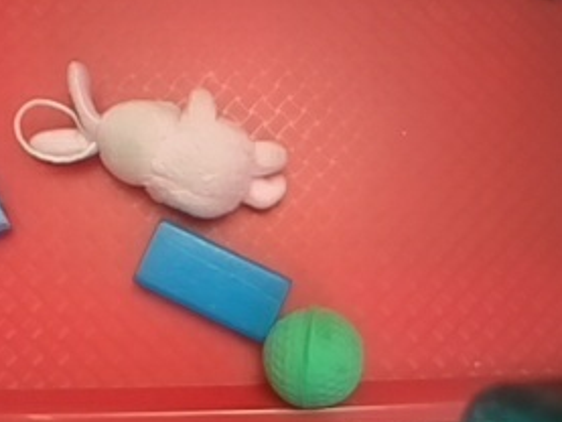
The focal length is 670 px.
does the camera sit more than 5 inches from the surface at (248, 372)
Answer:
yes
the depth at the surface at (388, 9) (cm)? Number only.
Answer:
32
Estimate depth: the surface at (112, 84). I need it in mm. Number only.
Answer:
297
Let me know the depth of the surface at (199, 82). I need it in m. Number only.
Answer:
0.30
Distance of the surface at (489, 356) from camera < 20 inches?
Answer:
yes
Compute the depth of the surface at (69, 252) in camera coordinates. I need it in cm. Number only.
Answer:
29
